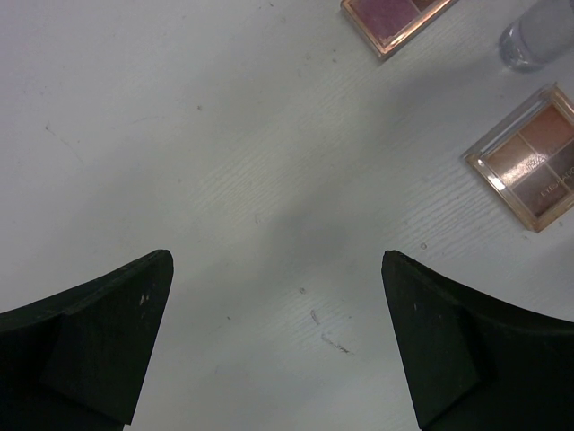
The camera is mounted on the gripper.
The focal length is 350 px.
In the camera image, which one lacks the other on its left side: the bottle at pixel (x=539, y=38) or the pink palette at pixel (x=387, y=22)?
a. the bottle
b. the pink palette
b
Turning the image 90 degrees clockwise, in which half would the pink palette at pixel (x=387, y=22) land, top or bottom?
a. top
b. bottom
b
